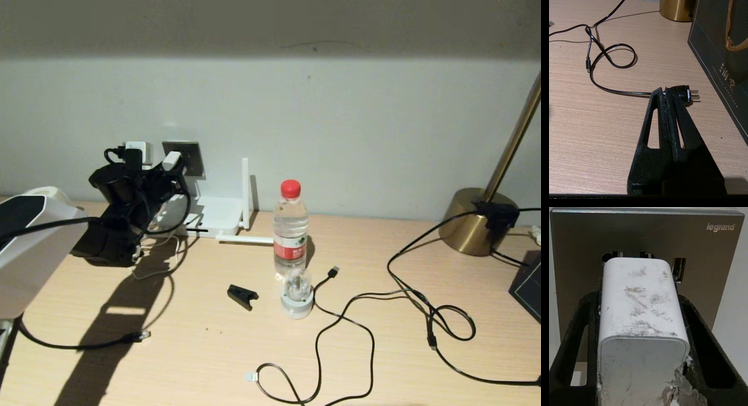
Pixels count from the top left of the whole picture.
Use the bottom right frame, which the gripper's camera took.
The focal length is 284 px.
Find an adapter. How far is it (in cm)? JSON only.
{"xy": [642, 340], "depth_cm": 9.4}
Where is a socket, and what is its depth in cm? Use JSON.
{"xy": [644, 240], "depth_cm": 12.7}
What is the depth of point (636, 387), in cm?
10.6
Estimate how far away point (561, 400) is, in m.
0.07
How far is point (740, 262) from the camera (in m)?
0.14
